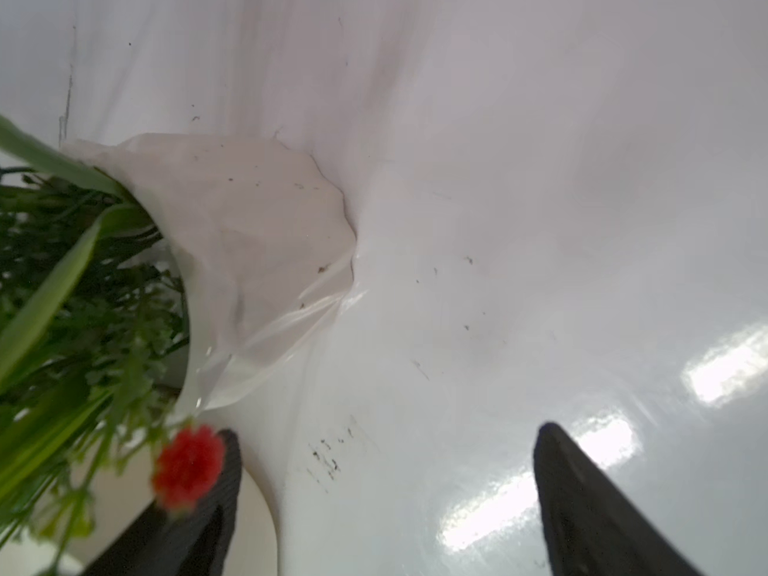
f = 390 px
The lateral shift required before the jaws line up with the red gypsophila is 4.0 cm left.
